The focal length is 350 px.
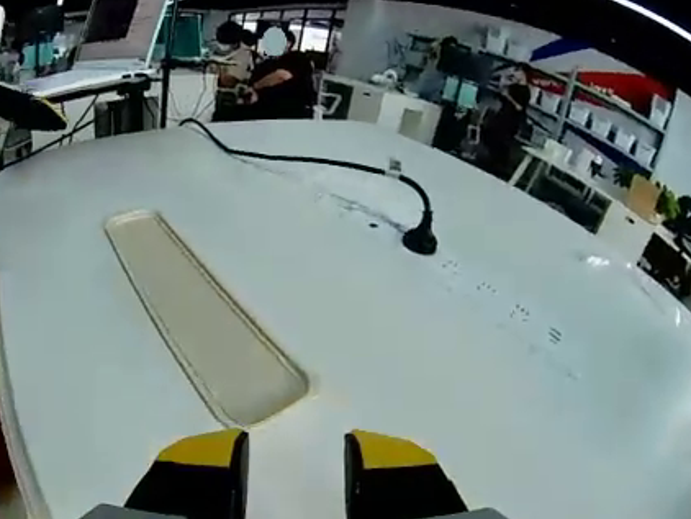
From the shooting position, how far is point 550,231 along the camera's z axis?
554 mm

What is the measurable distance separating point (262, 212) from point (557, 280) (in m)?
0.368

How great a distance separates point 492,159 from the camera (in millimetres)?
3866

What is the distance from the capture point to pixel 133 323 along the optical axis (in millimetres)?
183

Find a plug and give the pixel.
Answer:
(418, 236)

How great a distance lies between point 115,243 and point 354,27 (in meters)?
6.205

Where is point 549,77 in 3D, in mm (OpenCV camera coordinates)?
(2829, -2440, 3598)

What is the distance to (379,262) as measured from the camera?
0.311 meters

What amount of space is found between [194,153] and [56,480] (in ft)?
1.562

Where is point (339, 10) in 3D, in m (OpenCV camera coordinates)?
(0.064, -4.369, 4.929)

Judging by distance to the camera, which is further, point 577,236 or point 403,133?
point 403,133

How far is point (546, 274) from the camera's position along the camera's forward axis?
39.1cm

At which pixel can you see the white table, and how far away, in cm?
(514,379), 22.3 cm

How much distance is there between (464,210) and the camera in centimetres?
49.9

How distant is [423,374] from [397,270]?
11.7 centimetres

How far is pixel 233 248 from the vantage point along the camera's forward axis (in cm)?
27.8

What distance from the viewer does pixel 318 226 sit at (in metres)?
0.345

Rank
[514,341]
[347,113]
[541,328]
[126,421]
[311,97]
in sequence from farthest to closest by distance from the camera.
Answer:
[347,113] > [311,97] > [541,328] > [514,341] > [126,421]

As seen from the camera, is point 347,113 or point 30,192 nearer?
point 30,192

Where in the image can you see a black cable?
(303, 161)
